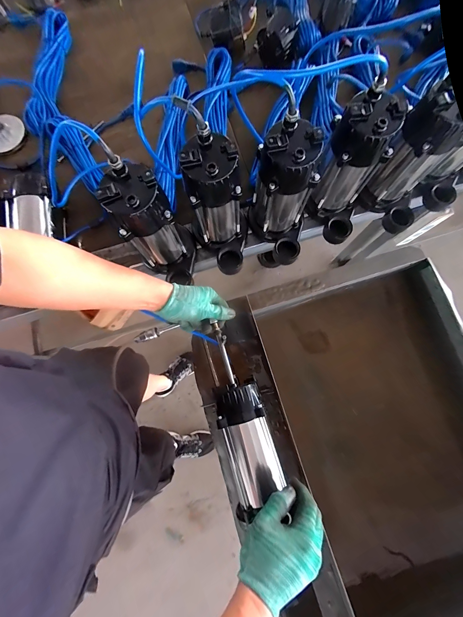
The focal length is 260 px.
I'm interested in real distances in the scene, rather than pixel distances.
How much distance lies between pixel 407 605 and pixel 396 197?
2.862ft

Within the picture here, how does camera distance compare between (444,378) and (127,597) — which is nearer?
(444,378)

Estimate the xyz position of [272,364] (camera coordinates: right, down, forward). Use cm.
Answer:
(12.9, 17.6, 82.0)

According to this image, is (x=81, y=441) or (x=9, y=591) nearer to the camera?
(x=9, y=591)

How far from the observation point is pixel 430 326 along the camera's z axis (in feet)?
2.373

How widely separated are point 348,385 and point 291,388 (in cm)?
16.0

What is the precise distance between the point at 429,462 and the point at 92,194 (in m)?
1.106

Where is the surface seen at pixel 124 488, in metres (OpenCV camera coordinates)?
(-0.170, 0.288, 0.416)

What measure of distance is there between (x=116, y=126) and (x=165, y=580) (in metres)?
1.768

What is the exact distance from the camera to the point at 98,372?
0.466 m

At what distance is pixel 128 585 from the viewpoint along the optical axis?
1214 mm

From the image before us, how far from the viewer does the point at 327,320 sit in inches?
32.58

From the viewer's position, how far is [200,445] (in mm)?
1232

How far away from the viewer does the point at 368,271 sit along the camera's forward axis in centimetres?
60.4

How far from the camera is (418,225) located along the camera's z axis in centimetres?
79.6

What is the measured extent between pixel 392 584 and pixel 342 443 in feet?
0.985

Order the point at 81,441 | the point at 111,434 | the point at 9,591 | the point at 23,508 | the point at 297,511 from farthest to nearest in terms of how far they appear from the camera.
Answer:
the point at 111,434 > the point at 297,511 > the point at 81,441 > the point at 23,508 > the point at 9,591

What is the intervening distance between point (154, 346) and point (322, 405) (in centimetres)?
94.1

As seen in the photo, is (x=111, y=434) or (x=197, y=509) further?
(x=197, y=509)

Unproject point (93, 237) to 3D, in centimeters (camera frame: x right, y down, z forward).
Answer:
(-32.4, -16.8, 61.1)

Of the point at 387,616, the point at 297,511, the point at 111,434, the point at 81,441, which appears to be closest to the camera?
the point at 81,441

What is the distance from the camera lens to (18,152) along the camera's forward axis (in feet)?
2.231

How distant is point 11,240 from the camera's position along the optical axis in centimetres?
31.6
